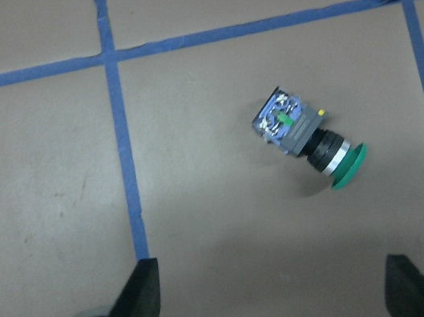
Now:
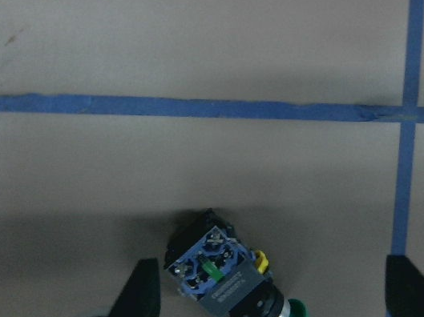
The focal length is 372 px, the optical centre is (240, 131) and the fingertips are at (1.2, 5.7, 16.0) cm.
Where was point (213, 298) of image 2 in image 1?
[290, 138]
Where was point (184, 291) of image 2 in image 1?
[269, 139]
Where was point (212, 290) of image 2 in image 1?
[287, 132]
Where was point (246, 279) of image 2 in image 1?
[310, 119]
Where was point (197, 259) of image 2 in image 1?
[272, 113]
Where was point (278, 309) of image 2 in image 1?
[338, 144]
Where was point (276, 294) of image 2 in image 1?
[336, 136]
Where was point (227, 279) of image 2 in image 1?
[297, 122]
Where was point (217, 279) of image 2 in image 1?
[290, 124]
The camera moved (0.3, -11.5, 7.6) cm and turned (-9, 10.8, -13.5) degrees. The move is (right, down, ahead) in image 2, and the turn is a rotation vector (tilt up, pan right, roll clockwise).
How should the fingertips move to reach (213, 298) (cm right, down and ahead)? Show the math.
In image 1: (290, 138)
Lens distortion: small
Without the rotation = (290, 138) rotated by (9, -10.8, 13.5) degrees = (224, 83)
Parallax in y = 83 - 298 = -215 px
Pixels from centre = 83 - 131 = -48 px
Depth = (focal length × move down - pixels from centre × move ahead) / parallax = (372 × (-11.5) - (-48) × 7.6) / (-215) = (-4278 - (-364.8)) / (-215) = -3913.2 / (-215) = 18.2 cm
Right of the camera = (x - centre x) × depth / focal length = (213 - 240) × 18.2 / 372 = -1.3 cm
Down from the camera = (y - centre y) × depth / focal length = (298 - 131) × 18.2 / 372 = 8.2 cm
Offset = (right, down, depth) - fingertips = (-1.3, 8.2, 18.2) - (1.2, 5.7, 16.0) = (-2.5, 2.5, 2.2) cm
Would closing now pinch that exact spot? no
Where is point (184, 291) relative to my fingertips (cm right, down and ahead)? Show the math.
In image 1: (269, 139)
Lens distortion: small
Without the rotation = (269, 139) rotated by (9, -10.8, 13.5) degrees = (203, 79)
Parallax in y = 79 - 291 = -212 px
Pixels from centre = 79 - 131 = -52 px
Depth = (focal length × move down - pixels from centre × move ahead) / parallax = (372 × (-11.5) - (-52) × 7.6) / (-212) = (-4278 - (-395.2)) / (-212) = -3882.8 / (-212) = 18.3 cm
Right of the camera = (x - centre x) × depth / focal length = (184 - 240) × 18.3 / 372 = -2.8 cm
Down from the camera = (y - centre y) × depth / focal length = (291 - 131) × 18.3 / 372 = 7.9 cm
Offset = (right, down, depth) - fingertips = (-2.8, 7.9, 18.3) - (1.2, 5.7, 16.0) = (-4.0, 2.2, 2.3) cm
Would closing now pinch that exact spot? no
